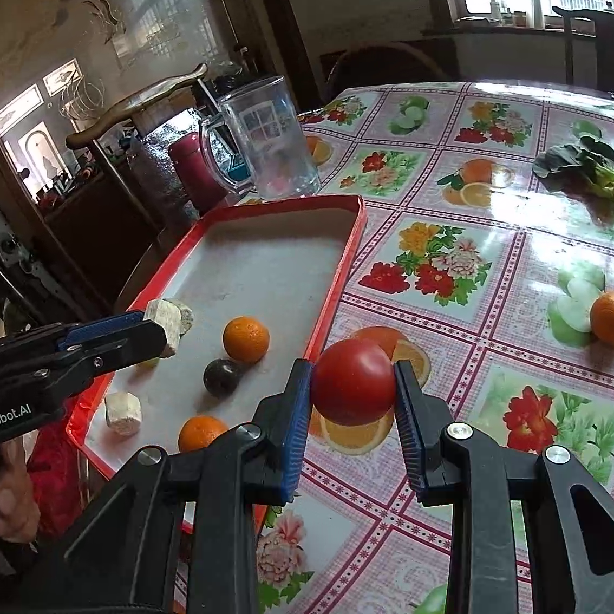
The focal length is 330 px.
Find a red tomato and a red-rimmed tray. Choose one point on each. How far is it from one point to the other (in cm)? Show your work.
Red tomato: pixel (352, 378), depth ≈ 10.6 cm
Red-rimmed tray: pixel (276, 263), depth ≈ 31.3 cm
Difference in the image plane ≈ 8.6 cm
Depth difference = 31.3 - 10.6 = 20.7 cm
Straight-line distance = √(difference in the image plane² + depth difference²) = √(8.6² + 20.7²) = 22.4 cm
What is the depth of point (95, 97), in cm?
95.5
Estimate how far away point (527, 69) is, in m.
1.083
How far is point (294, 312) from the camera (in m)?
0.263
